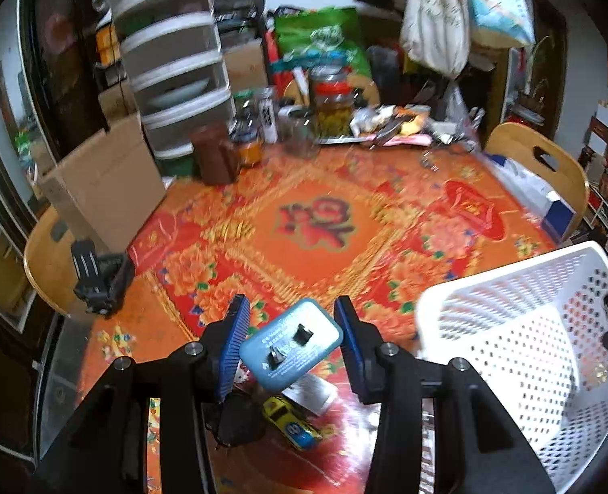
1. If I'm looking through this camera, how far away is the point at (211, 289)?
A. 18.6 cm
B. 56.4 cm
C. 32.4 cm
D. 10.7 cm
C
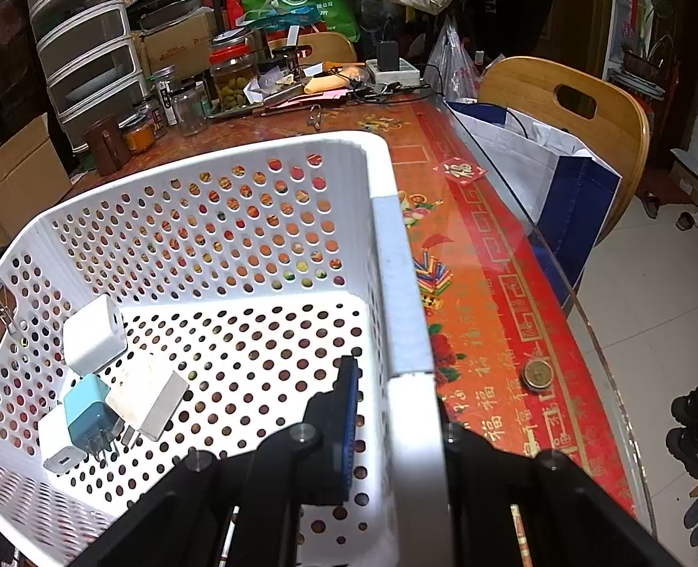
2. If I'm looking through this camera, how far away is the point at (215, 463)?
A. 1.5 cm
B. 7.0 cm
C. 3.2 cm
B
